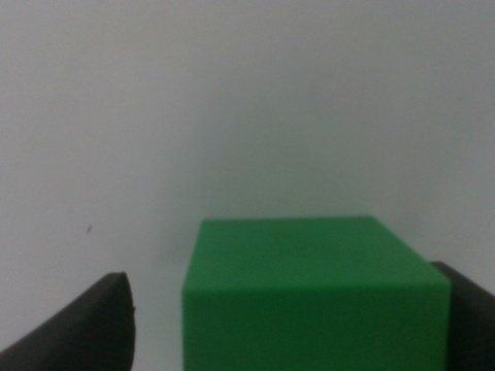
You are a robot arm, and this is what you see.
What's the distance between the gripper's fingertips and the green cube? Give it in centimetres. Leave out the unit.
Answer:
2.1
